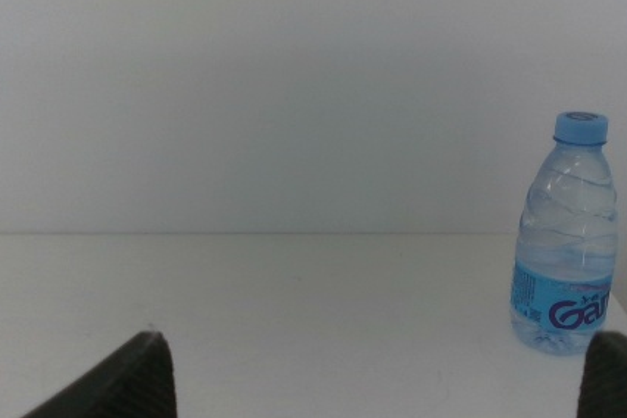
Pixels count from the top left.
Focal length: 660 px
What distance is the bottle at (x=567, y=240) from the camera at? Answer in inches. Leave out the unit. 17.3
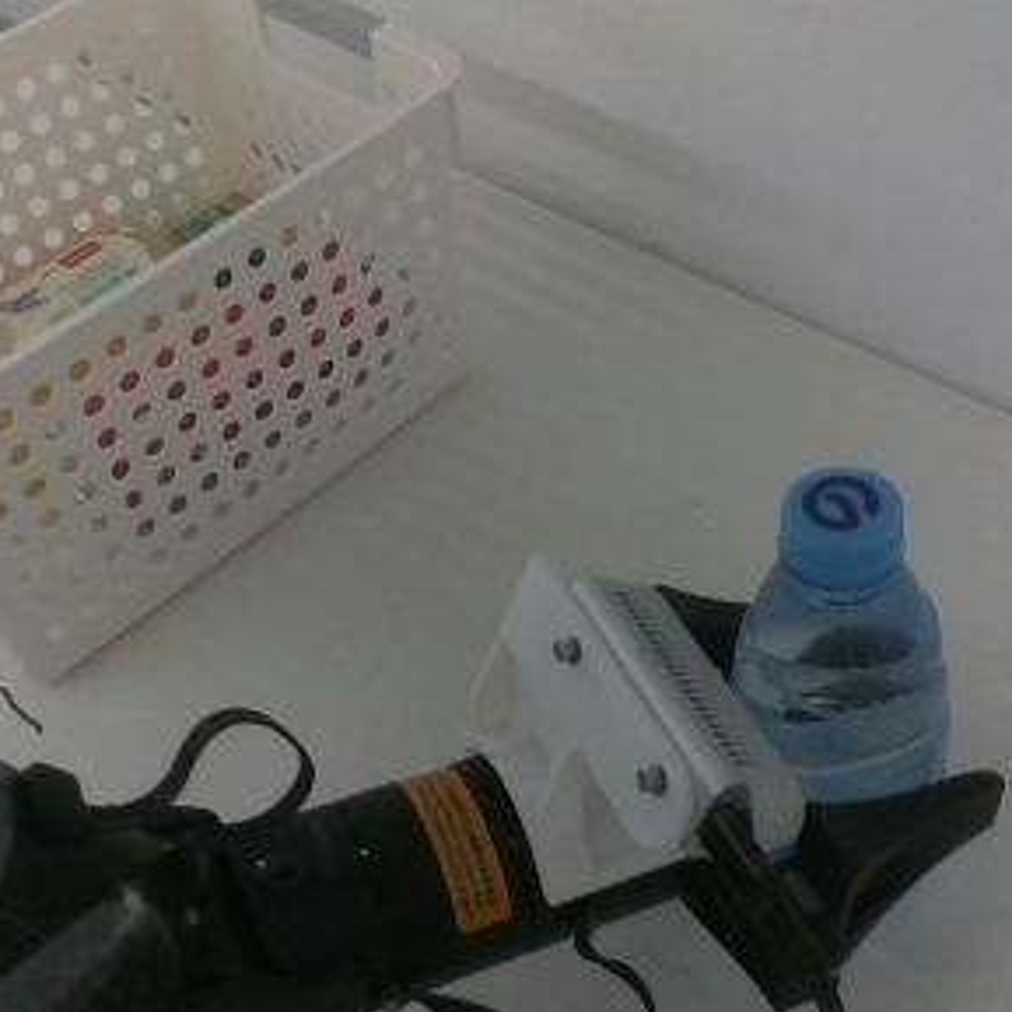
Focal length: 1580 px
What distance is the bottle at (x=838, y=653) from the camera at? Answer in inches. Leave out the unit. 16.8
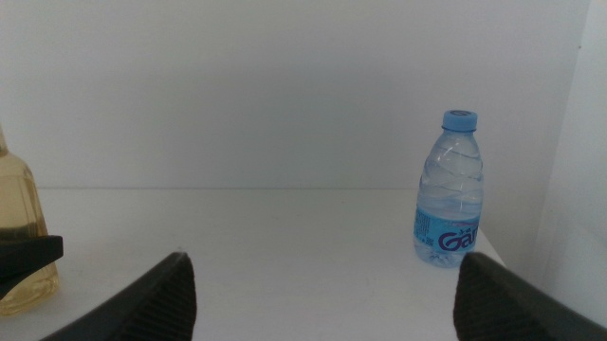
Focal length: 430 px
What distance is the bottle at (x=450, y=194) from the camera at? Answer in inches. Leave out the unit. 17.2
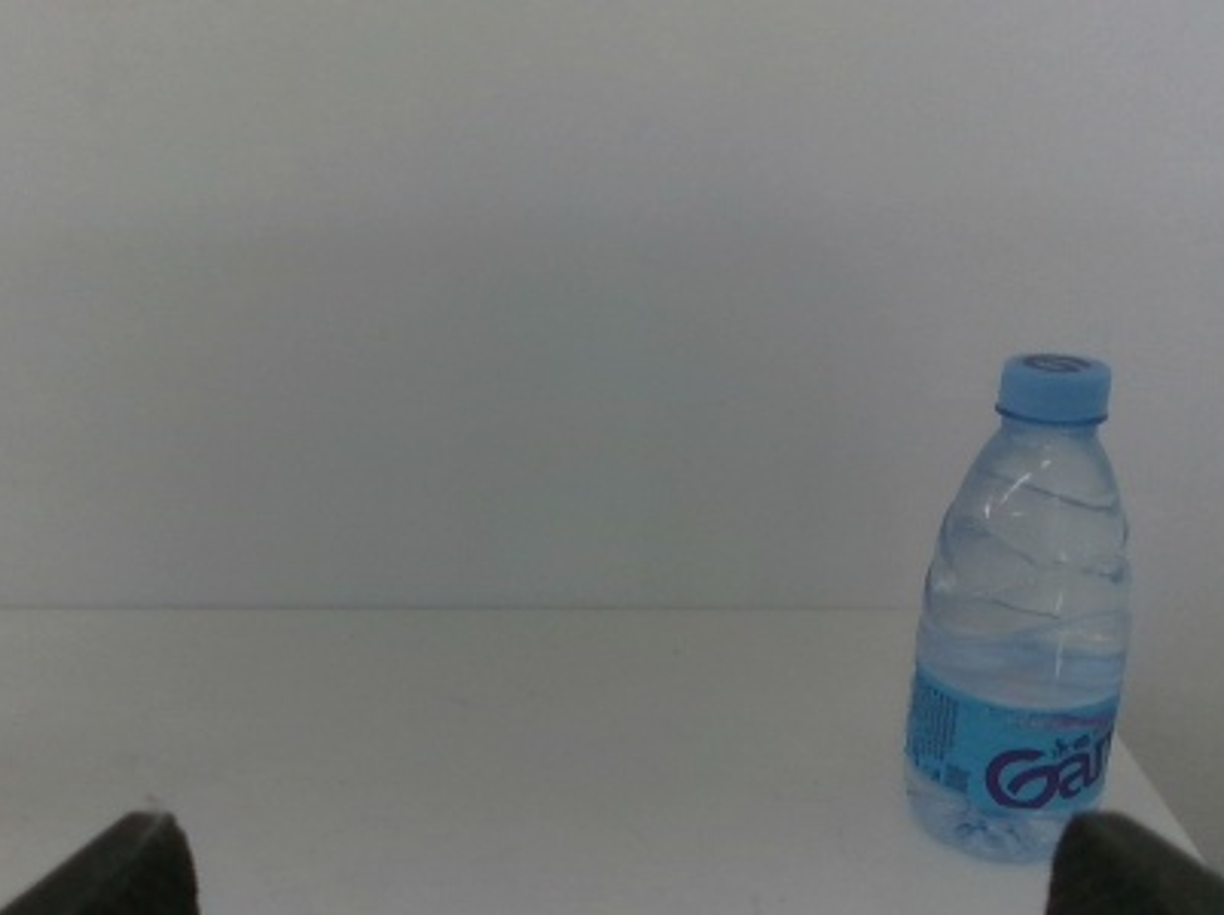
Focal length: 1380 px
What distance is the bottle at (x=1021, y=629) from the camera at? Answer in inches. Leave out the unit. 17.2
